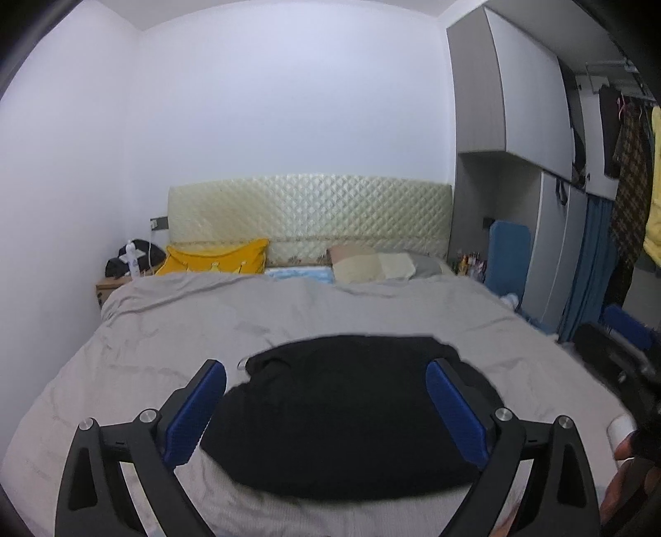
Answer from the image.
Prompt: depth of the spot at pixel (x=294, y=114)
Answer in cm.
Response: About 118.6cm.

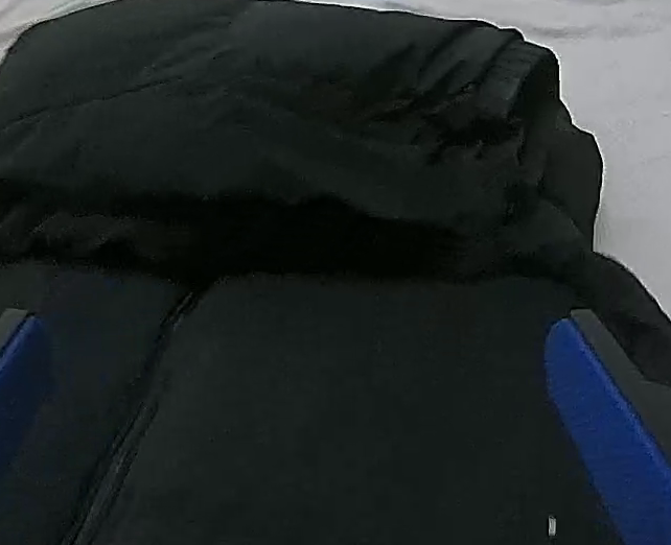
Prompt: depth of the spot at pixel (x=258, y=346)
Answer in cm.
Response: About 32.1cm.

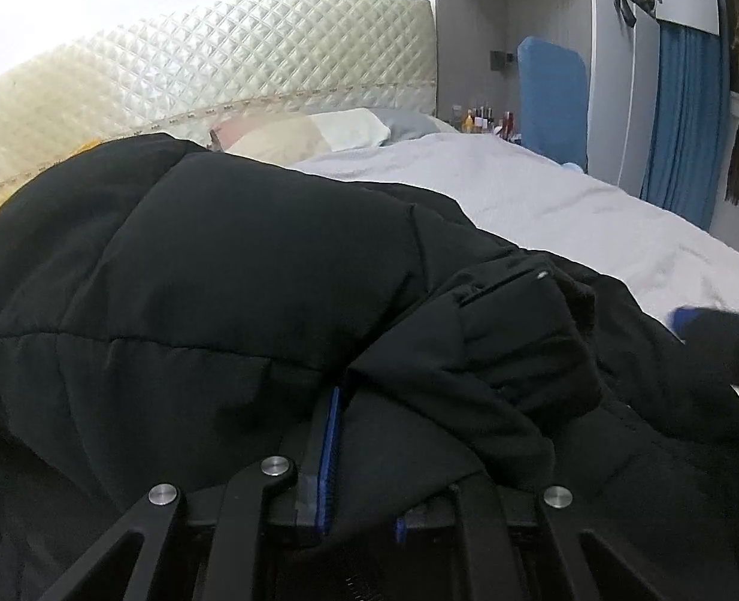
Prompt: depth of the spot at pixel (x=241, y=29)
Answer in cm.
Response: About 79.4cm.

